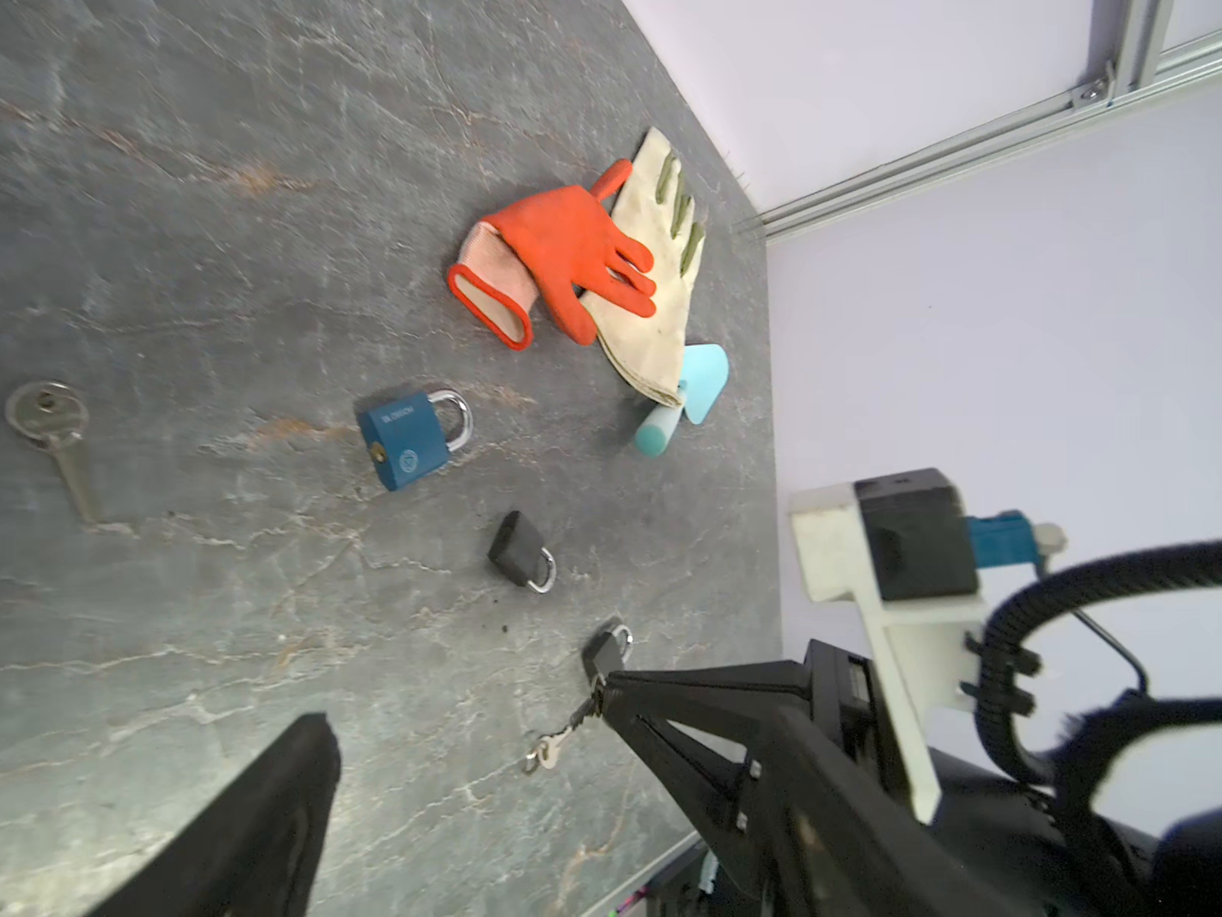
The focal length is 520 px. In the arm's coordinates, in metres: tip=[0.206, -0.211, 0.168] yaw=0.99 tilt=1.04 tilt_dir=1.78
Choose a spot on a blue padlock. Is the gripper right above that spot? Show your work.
Blue padlock: at (408, 445)
Spot straight below the gripper: (208, 655)
Error right in the image ≈ 0.070 m
Error up in the image ≈ 0.083 m
Image right, in the arm's axes = (cos(yaw), sin(yaw)) = (cos(0.99), sin(0.99)) = (0.549, 0.836)
Image up, in the arm's axes = (-sin(yaw), cos(yaw)) = (-0.836, 0.549)
Move = error right × image right + error up × image up = 0.070 × (0.549, 0.836) + 0.083 × (-0.836, 0.549) = (-0.031, 0.104) m
New position = tip + move = (0.206, -0.211) + (-0.031, 0.104) = (0.175, -0.107) m
Length of the move = √((-0.031)² + 0.104²) = 0.109 m
Lined up (within 0.02 m)? 0.109 ≥ 0.02, so no
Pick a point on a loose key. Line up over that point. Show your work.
Loose key: at (49, 429)
Spot straight below the gripper: (208, 655)
Error right in the image ≈ -0.053 m
Error up in the image ≈ 0.070 m
Image right, in the arm's axes = (cos(yaw), sin(yaw)) = (cos(0.99), sin(0.99)) = (0.549, 0.836)
Image up, in the arm's axes = (-sin(yaw), cos(yaw)) = (-0.836, 0.549)
Move = error right × image right + error up × image up = -0.053 × (0.549, 0.836) + 0.070 × (-0.836, 0.549) = (-0.088, -0.006) m
New position = tip + move = (0.206, -0.211) + (-0.088, -0.006) = (0.118, -0.217) m
Length of the move = √((-0.088)² + (-0.006)²) = 0.088 m
Lined up before the move (within 0.02 m)? 0.088 ≥ 0.02, so no
